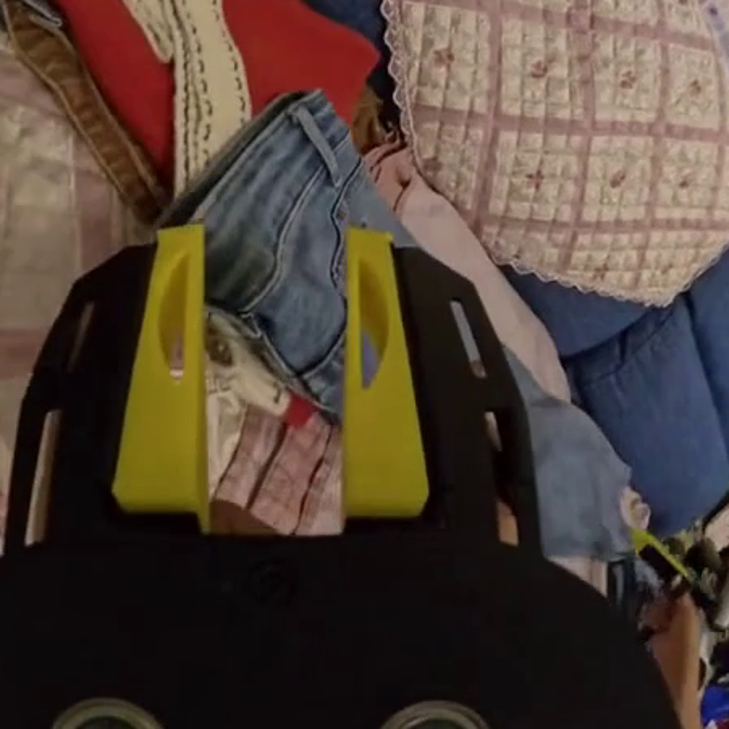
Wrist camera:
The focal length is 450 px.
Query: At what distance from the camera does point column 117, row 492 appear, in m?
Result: approx. 0.064 m
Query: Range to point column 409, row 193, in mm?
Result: approx. 517 mm
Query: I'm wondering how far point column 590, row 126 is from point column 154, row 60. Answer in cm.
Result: approx. 57.2 cm
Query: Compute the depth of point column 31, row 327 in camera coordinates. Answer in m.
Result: approx. 0.169 m
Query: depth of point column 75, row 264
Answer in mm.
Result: approx. 191 mm
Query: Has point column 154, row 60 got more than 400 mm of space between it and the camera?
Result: no
